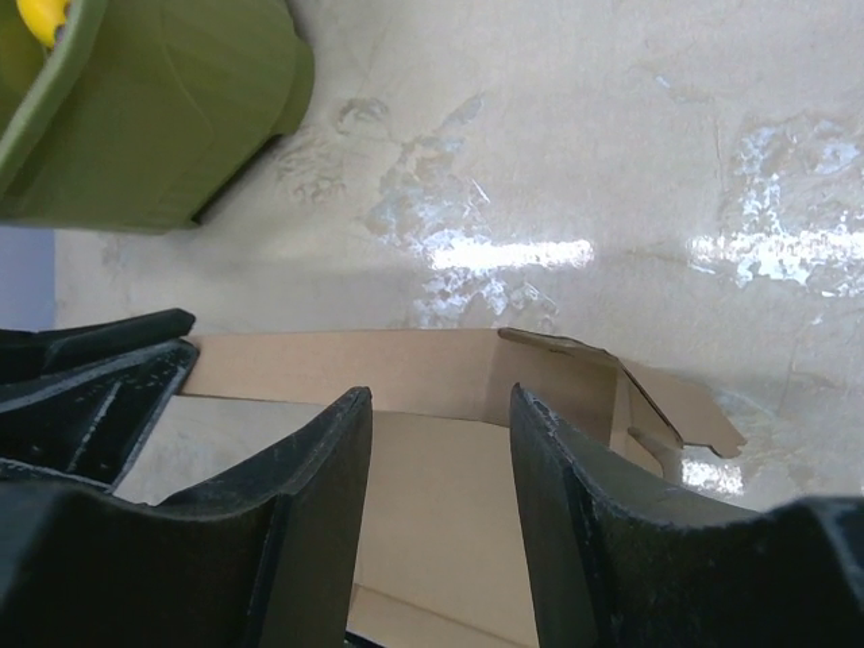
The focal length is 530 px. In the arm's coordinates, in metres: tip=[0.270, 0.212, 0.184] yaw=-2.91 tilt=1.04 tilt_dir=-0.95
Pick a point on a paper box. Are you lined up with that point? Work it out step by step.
Paper box: pixel (442, 573)
Where the gripper would land if lowered straight down: (475, 392)
Error right in the picture: about -0.110 m
Error up in the picture: about -0.129 m
Picture right, in the arm's axes = (cos(yaw), sin(yaw)) = (cos(-2.91), sin(-2.91)) = (-0.973, -0.230)
Picture up, in the arm's axes = (-sin(yaw), cos(yaw)) = (0.230, -0.973)
Move = error right * picture right + error up * picture up = -0.110 * (-0.973, -0.230) + (-0.129) * (0.230, -0.973) = (0.077, 0.151) m
Goal = tip + move = (0.270, 0.212) + (0.077, 0.151) = (0.347, 0.363) m
Length of the move = sqrt(0.077^2 + 0.151^2) = 0.169 m
Lined up (within 0.02 m)? 0.169 >= 0.02, so no
